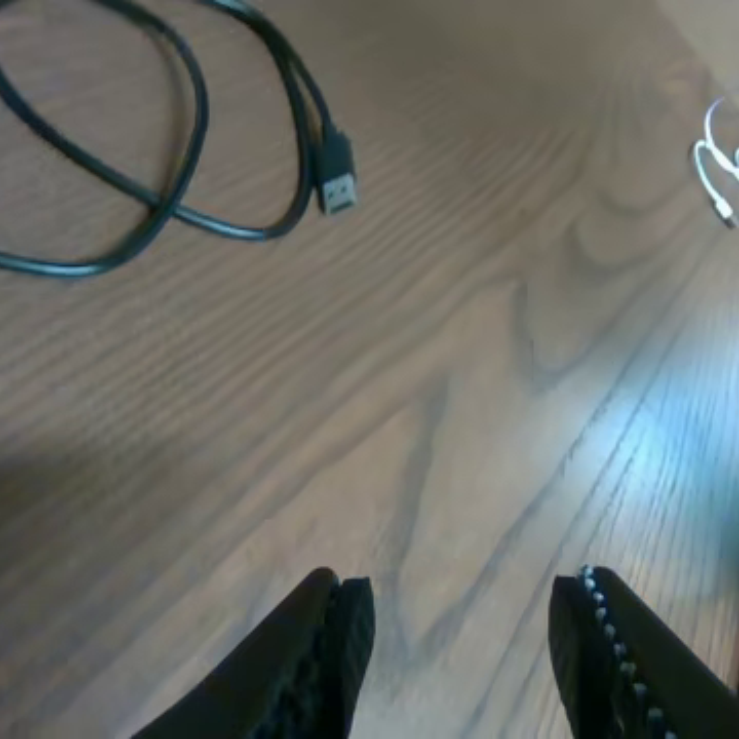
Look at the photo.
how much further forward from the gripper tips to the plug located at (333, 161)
20.5 cm
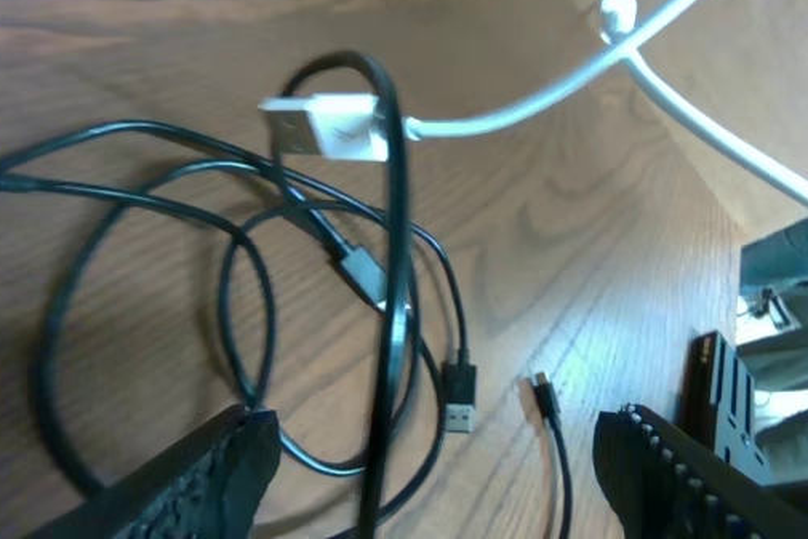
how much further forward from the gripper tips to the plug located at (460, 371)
13.6 cm
